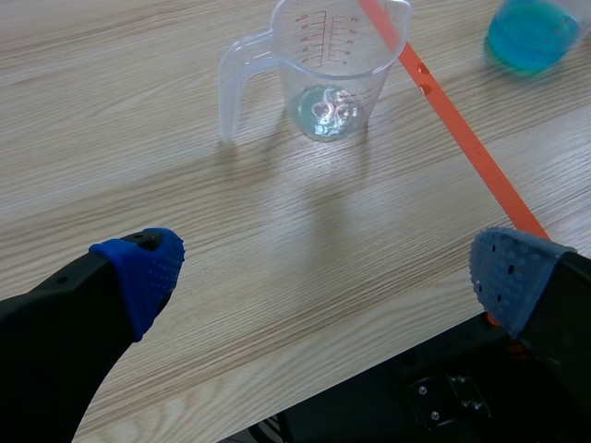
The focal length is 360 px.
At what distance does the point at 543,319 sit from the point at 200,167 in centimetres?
26.8

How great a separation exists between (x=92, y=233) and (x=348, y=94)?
8.53 inches

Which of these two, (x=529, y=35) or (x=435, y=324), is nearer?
(x=435, y=324)

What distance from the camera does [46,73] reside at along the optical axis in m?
0.33

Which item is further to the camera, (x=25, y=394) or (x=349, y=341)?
(x=349, y=341)

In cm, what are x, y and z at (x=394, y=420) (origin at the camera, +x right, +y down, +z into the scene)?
(6.3, 12.5, 23.4)

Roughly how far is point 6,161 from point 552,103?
48.5cm

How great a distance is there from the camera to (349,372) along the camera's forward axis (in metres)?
0.25

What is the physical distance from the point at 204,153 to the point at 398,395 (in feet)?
0.78

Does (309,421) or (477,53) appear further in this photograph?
(477,53)

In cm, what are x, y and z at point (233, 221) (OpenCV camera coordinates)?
(-5.1, -0.5, 28.4)

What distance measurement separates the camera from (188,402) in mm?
237

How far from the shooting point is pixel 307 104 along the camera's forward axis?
266mm

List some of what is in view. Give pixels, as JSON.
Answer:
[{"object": "blue beaker", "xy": [535, 31]}, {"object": "clear beaker", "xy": [328, 65]}]

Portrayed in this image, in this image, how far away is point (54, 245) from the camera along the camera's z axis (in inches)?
10.73

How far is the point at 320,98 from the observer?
0.25 metres

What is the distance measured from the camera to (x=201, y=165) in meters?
0.30

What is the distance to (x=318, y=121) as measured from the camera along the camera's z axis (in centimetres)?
28.8
